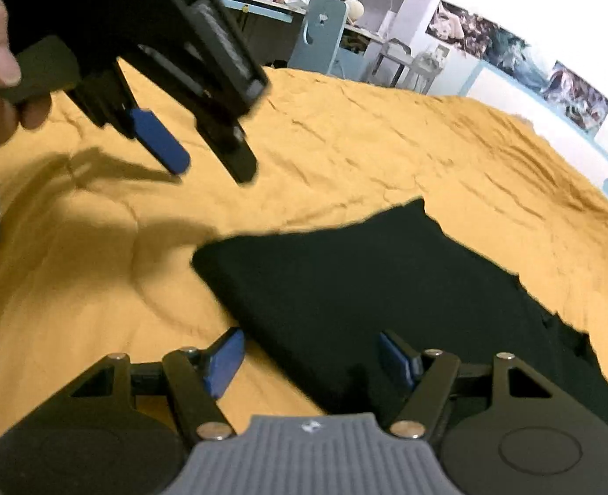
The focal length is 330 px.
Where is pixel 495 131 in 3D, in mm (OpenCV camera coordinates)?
(865, -536, 1243)

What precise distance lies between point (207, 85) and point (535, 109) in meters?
1.955

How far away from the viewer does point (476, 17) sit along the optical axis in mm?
1428

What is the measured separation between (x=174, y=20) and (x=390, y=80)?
1918mm

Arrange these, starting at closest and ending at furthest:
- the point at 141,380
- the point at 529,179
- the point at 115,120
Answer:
1. the point at 141,380
2. the point at 115,120
3. the point at 529,179

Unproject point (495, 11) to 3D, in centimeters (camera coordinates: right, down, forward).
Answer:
(113.3, -143.9, 133.8)

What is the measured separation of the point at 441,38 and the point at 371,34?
50.5cm

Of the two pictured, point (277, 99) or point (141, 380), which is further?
point (277, 99)

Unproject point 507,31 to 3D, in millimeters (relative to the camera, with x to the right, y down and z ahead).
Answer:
(1181, -1295, 1340)

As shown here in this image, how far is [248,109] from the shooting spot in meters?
0.129

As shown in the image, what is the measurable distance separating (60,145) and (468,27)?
2.158 metres

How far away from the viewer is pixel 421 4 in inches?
61.40

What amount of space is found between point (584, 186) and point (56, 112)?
1.778 m

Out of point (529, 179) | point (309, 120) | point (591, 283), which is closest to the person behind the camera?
point (309, 120)

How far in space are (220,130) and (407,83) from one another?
185.3 cm

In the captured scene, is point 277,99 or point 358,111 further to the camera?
point 358,111

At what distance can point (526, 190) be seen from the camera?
3.326 ft

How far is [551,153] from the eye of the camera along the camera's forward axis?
47.46 inches

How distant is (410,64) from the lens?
153.4 centimetres

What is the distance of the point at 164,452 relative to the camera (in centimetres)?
4.8

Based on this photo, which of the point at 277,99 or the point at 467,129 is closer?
the point at 277,99

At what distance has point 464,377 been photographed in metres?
0.080

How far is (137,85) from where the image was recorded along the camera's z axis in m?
0.337
